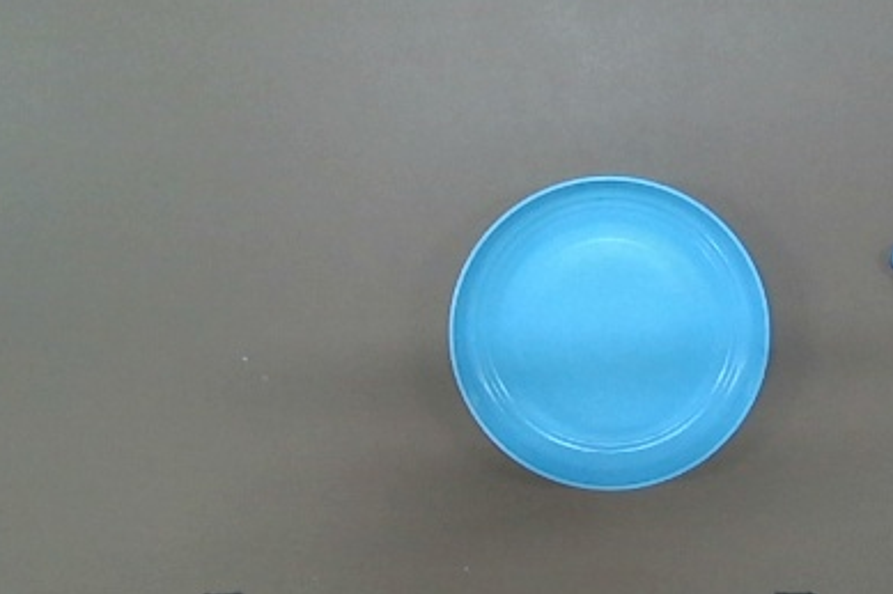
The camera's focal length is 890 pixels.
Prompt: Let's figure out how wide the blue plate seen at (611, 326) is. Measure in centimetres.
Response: I'd estimate 19.5 cm.

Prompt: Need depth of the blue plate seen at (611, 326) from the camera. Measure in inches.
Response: 22.3 in.

